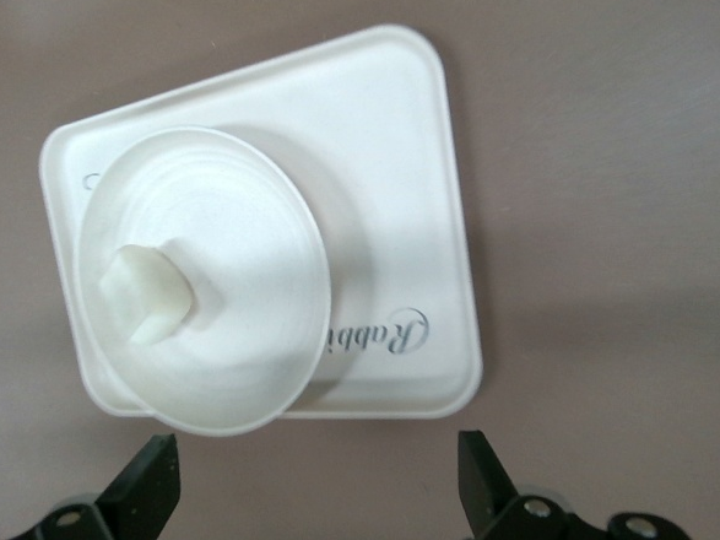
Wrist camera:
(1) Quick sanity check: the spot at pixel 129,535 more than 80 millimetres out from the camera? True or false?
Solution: True.
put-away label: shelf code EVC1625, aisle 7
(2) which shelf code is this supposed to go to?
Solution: EVC1625
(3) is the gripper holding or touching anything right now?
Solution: no, its fingers are open with nothing between them.
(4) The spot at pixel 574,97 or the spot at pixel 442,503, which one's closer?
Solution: The spot at pixel 574,97.
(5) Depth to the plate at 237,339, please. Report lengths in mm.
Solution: Approximately 325 millimetres.
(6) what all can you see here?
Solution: a white tray, a round white dish, a pale lump and two black gripper fingers
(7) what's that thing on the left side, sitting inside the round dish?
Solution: it's a smooth, off-white lump that looks a bit like a bun.
